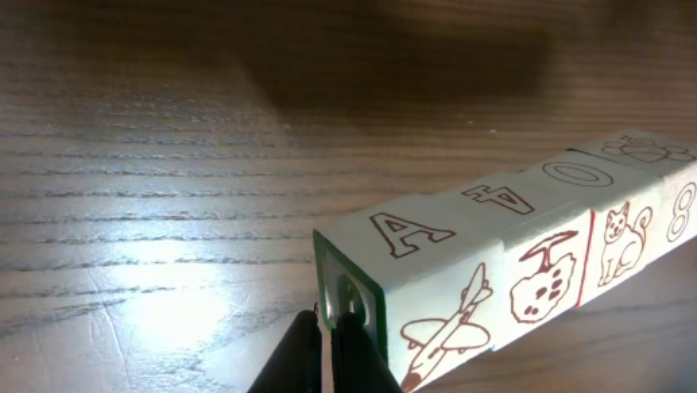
Please tell me the depth of the point at column 189, row 227 as seen from the camera.
14.9 centimeters

Depth of the blocks seen at column 527, row 259 from the viewer?
9.9 centimeters

So how far away from us is the point at column 97, row 307 in this picture?
14.6 centimeters

